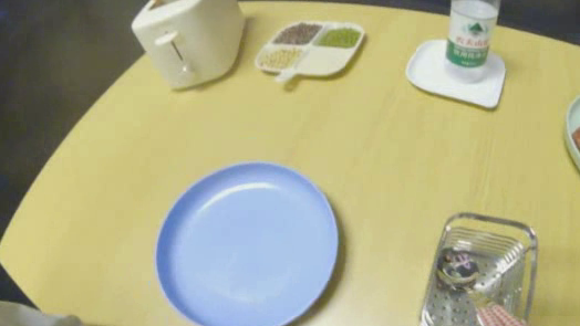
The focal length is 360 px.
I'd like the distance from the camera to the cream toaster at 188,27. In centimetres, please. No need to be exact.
49

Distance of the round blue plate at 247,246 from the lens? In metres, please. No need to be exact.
0.39

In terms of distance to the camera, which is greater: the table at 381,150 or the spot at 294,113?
spot at 294,113

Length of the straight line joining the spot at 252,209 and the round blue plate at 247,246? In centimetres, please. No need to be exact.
5

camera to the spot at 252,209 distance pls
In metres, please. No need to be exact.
0.41

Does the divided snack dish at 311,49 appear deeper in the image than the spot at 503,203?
yes

